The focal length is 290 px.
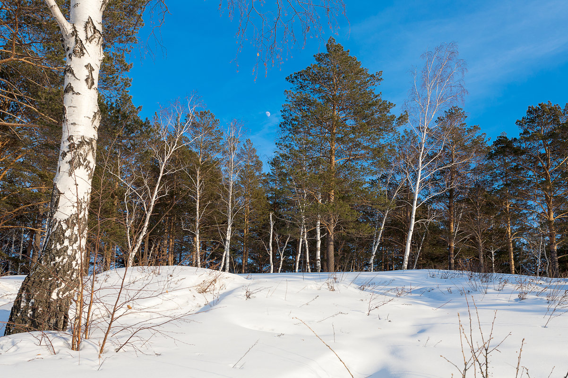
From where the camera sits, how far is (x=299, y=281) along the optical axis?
5.56 meters

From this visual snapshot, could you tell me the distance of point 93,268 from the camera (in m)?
2.20

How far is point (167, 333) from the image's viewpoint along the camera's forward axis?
2555 mm

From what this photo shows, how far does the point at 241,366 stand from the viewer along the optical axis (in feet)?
6.31

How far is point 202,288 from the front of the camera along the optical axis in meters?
4.31

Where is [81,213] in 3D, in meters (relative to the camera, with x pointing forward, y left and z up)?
(2.64, 1.87, -0.23)

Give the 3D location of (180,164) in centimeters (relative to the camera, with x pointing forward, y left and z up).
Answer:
(1623, 589, 140)

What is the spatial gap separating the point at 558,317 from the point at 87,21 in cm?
602

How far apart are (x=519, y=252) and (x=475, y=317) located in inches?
946

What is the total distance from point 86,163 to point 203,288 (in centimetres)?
241

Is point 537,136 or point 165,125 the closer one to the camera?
point 165,125

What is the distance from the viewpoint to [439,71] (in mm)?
12938

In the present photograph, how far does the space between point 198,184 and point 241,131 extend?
384 cm

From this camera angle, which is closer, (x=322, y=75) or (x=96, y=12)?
(x=96, y=12)

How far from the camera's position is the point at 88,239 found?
11.3 ft

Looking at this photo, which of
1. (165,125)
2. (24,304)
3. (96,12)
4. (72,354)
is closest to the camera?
(72,354)

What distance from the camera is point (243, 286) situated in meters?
4.80

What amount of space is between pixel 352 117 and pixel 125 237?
11.4m

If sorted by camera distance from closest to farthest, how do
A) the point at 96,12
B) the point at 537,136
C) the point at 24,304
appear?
the point at 24,304, the point at 96,12, the point at 537,136

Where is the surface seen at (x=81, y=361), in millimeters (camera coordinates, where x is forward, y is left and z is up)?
(1824, 1293, -1101)

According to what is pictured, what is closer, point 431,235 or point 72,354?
point 72,354

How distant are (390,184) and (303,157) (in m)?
8.96

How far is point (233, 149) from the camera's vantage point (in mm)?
16047
